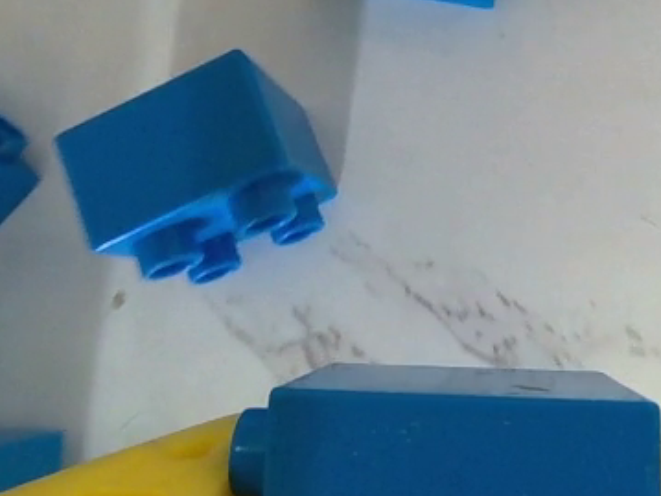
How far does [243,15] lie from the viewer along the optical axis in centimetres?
14.2

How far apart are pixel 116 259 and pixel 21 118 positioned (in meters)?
0.036

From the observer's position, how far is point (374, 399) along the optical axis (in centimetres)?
7.3

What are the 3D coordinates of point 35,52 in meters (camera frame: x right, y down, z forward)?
(-0.059, -0.040, 0.153)

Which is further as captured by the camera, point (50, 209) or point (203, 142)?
point (50, 209)

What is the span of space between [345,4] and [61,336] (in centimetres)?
8.2

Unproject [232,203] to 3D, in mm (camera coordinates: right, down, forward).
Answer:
(-14, -7, 108)

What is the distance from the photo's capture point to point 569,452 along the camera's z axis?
0.224ft

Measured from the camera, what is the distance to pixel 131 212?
0.108 meters

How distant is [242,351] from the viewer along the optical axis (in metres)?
0.136

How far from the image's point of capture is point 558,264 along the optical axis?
12.2 centimetres

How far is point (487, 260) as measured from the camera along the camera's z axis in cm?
12.5

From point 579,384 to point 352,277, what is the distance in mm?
57

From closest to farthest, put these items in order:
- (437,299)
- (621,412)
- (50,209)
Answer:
(621,412)
(437,299)
(50,209)

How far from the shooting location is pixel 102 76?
0.149m

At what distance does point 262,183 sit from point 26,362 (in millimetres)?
68

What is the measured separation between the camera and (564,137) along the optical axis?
4.86 inches

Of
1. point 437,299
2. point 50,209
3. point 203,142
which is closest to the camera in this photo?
point 203,142

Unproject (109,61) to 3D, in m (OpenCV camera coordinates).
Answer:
(-0.044, -0.037, 0.148)

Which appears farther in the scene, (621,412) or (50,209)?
(50,209)
